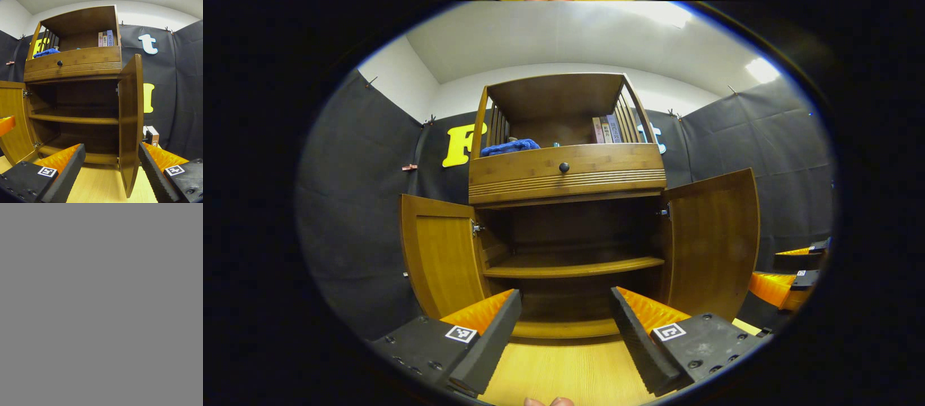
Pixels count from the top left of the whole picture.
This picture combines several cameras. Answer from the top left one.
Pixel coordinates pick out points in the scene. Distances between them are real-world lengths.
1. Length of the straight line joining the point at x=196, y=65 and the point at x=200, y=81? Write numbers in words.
eighteen centimetres
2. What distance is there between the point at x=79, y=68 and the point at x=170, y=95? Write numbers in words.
ninety-three centimetres
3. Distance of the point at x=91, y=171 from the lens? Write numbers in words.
fifty-three centimetres
